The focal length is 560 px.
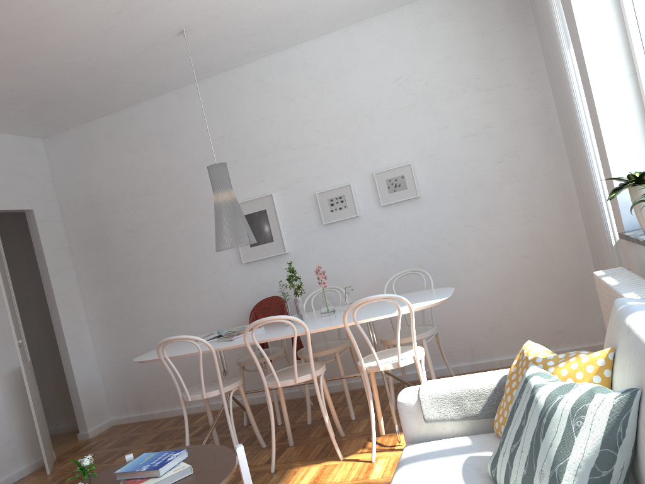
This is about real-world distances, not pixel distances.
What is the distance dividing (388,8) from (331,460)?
3.31 meters

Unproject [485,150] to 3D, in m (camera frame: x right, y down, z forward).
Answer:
(1.24, -0.77, 4.25)

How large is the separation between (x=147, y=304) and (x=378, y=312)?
9.13 ft

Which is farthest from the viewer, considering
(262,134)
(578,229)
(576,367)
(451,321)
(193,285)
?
(193,285)

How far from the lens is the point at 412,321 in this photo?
3.09 meters

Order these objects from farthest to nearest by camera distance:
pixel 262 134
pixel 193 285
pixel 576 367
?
pixel 193 285
pixel 262 134
pixel 576 367

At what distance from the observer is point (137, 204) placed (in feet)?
17.2

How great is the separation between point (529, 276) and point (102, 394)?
4122 millimetres

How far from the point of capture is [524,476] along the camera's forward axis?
144cm

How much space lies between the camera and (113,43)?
3790mm

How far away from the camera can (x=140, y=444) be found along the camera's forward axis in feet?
15.1

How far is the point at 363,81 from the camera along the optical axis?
4.49 metres

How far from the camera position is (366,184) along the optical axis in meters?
4.55

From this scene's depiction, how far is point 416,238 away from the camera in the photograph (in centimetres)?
446

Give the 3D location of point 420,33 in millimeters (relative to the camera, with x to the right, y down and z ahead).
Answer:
(757, -1690, 4319)

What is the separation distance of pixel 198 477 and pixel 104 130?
4.40 meters

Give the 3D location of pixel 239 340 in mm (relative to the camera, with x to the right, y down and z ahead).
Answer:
(-535, 574, 3609)

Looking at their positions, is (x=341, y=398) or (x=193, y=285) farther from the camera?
(x=193, y=285)

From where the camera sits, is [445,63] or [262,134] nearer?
[445,63]

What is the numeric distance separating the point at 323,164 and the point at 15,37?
2.33m

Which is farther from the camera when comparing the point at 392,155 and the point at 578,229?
the point at 392,155

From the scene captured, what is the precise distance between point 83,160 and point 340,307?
305 cm

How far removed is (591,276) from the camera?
4.10 m
